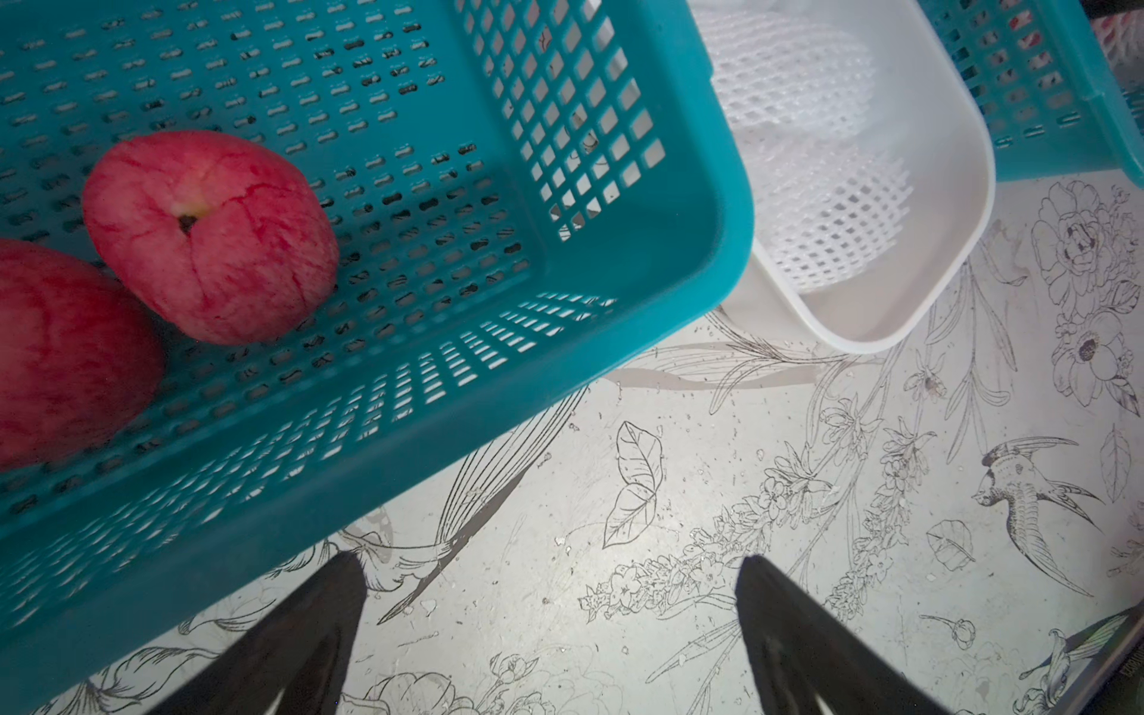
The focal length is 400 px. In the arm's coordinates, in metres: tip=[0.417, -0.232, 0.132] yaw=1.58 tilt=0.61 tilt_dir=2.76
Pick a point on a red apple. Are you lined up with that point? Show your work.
Red apple: pixel (204, 217)
Where the gripper would land if it went straight down: (496, 476)
Gap right in the picture: about -0.098 m
Gap up in the picture: about 0.093 m
Picture right, in the arm's axes = (cos(yaw), sin(yaw)) = (cos(1.58), sin(1.58)) = (-0.009, 1.000)
Picture up, in the arm's axes = (-sin(yaw), cos(yaw)) = (-1.000, -0.009)
Move = gap right * picture right + gap up * picture up = -0.098 * (-0.009, 1.000) + 0.093 * (-1.000, -0.009) = (-0.092, -0.099) m
New position = tip + move = (0.417, -0.232) + (-0.092, -0.099) = (0.325, -0.331) m
Length of the move = sqrt((-0.092)^2 + (-0.099)^2) = 0.135 m
Lined up (within 0.02 m)? 0.135 >= 0.02, so no
